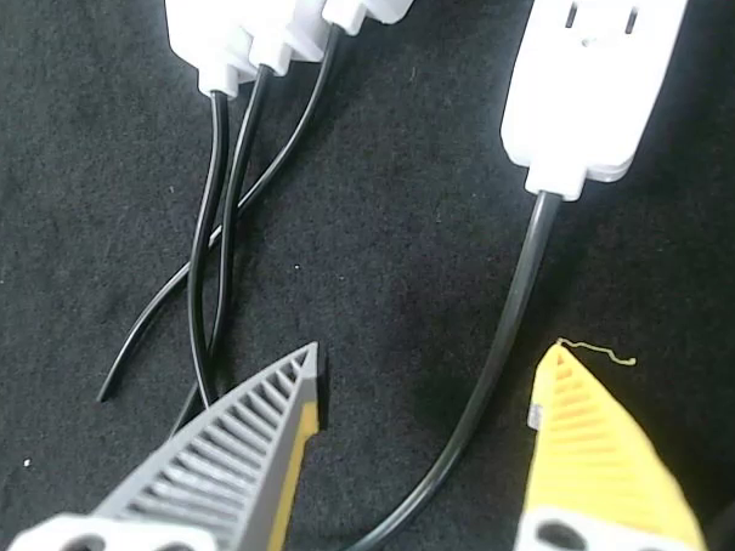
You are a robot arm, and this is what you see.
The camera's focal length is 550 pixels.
Give me the range from the camera to the white single socket at 588,87. (Unit: centimetres) A rough figure will do.
12 centimetres
Determine whether pixel 162,460 is positioned at a distance of less than 3.7 centimetres from the camera. True or false?
False
Camera-to-pixel 22,345 range? (Unit: centimetres) A rough figure will do.
19 centimetres
Estimate how far from the lens pixel 481,341 is. (Unit: centimetres) A rough figure will do.
14 centimetres
is pixel 578,163 behind pixel 32,435 depth-wise
True or false?
False
Can you tell how far pixel 488,285 is from the camera? (Unit: centimetres) A rough figure will do.
14 centimetres
